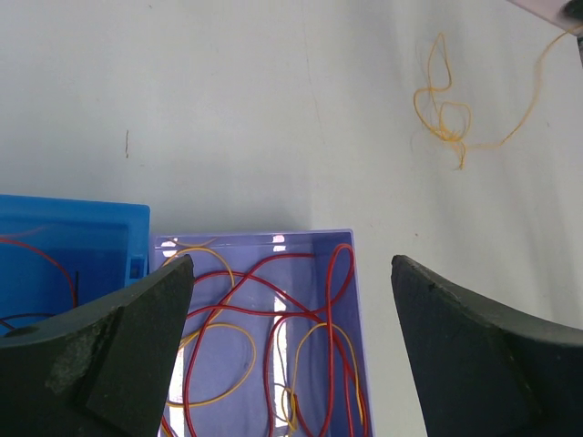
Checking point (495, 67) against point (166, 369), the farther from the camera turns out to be point (495, 67).
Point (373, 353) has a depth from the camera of 38.3 cm.
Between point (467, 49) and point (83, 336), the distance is 66.3 cm.
